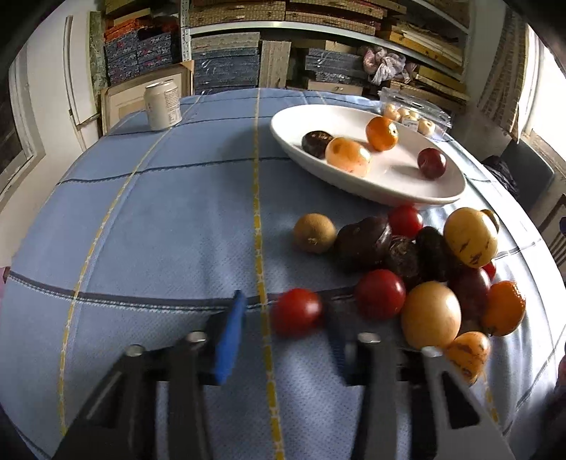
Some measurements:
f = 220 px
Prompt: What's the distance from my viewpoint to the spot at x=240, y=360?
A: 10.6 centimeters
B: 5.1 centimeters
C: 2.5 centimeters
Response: A

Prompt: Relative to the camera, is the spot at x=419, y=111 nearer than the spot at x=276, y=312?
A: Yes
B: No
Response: B

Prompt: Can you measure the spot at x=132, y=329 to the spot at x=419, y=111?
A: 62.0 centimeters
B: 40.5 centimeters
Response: A

